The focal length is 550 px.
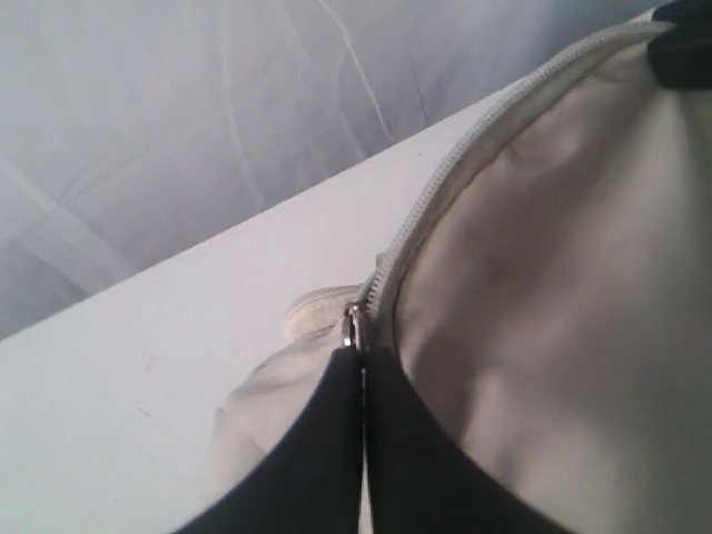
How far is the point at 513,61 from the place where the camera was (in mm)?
586

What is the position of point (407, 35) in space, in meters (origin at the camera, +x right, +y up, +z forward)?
(0.051, 0.199, 0.528)

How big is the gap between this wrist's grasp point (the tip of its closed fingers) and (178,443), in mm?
318

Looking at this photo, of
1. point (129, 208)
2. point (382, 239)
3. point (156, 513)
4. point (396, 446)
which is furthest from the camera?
point (129, 208)

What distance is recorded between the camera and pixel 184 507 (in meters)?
0.358

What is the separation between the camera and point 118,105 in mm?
486

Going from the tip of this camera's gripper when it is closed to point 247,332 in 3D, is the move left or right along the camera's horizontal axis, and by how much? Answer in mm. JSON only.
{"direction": "left", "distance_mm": 86}

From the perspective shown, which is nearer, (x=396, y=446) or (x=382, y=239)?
(x=396, y=446)

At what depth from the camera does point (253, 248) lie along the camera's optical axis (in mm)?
483

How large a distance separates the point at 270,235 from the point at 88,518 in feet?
0.813

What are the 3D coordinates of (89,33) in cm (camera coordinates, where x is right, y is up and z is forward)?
(-21.1, 16.6, 44.0)

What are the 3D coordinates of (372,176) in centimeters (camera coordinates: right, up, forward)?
(1.6, 6.0, 49.5)

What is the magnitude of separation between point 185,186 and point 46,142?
0.417ft

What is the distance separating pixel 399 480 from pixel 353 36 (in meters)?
0.493

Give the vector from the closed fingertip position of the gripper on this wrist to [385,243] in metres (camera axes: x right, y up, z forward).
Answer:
(0.023, 0.031, 0.321)

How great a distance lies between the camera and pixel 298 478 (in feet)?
0.232

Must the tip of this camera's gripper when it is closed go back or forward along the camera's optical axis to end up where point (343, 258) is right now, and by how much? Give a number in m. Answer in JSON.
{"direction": "forward", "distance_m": 0.324}

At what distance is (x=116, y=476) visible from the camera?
388 millimetres

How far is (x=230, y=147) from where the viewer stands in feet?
1.804

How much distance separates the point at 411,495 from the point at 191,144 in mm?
511

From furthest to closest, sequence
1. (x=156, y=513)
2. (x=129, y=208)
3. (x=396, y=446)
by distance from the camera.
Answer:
1. (x=129, y=208)
2. (x=156, y=513)
3. (x=396, y=446)

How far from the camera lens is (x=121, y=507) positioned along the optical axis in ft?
1.220

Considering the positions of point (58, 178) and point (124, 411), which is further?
point (58, 178)

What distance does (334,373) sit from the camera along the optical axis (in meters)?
0.103

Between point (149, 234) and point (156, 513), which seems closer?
point (156, 513)

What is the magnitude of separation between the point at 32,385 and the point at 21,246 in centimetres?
15.3

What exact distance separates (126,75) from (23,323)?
0.319 meters
